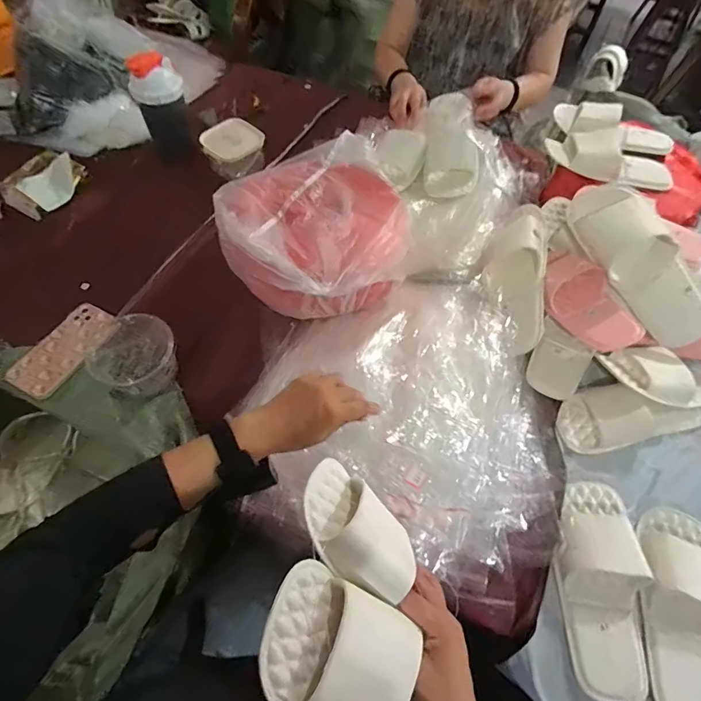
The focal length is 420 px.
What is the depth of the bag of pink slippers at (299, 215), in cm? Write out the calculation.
Edge pixels: (232, 272), (401, 200)
Real size across the view ≈ 30.2 cm
Size in pixels = √((401 − 232)² + (272 − 200)²) = 184 px
Distance from the camera = focal length × real size ÷ size in pixels = 420 × 30.2 ÷ 184 = 68.9 cm
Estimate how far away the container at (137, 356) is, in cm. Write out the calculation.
Edge pixels: (86, 365), (177, 365)
Real size across the view ≈ 13.4 cm
Size in pixels = 177 − 86 = 91 px
Distance from the camera = focal length × real size ÷ size in pixels = 420 × 13.4 ÷ 91 = 61.8 cm
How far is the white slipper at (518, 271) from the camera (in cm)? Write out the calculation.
Edge pixels: (523, 205), (515, 354)
Real size across the view ≈ 24.8 cm
Size in pixels = √((523 − 515)² + (354 − 205)²) = 149 px
Distance from the camera = focal length × real size ÷ size in pixels = 420 × 24.8 ÷ 149 = 69.9 cm
